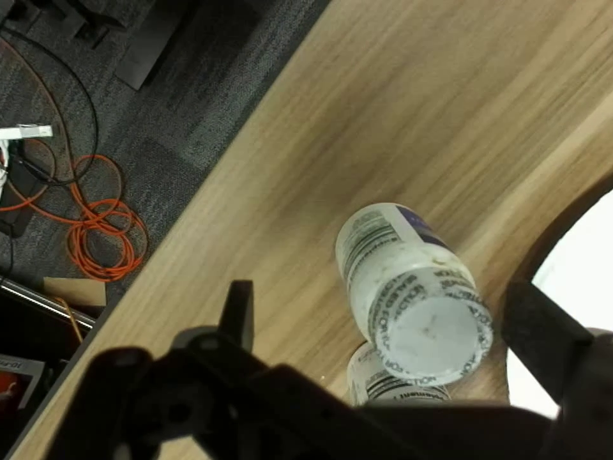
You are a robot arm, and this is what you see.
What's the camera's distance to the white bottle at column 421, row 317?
roughly 151 mm

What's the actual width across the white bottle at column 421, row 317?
roughly 43 mm

